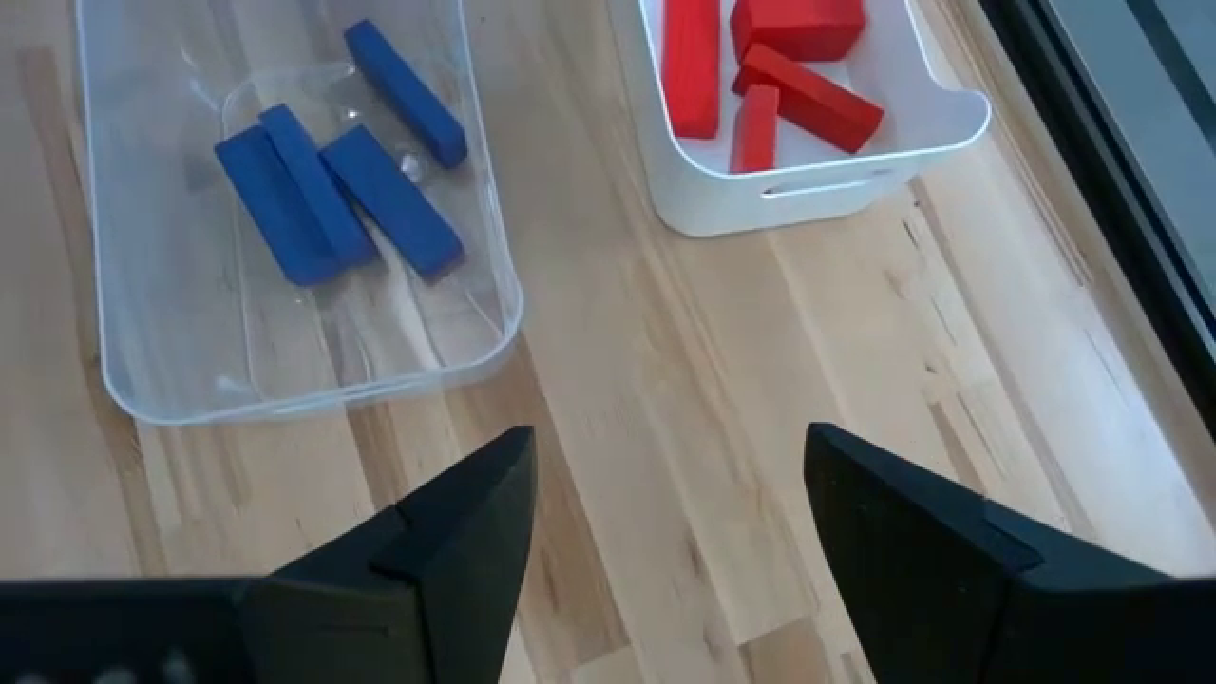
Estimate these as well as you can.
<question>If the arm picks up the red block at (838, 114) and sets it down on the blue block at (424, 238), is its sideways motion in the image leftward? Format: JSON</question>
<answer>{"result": "yes"}</answer>
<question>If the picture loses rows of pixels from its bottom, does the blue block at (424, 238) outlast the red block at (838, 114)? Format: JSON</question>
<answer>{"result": "no"}</answer>
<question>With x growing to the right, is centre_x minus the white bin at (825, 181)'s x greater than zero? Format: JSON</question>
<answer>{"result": "no"}</answer>
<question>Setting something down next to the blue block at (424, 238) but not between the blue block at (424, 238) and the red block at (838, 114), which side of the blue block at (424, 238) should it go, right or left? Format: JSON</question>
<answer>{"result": "left"}</answer>
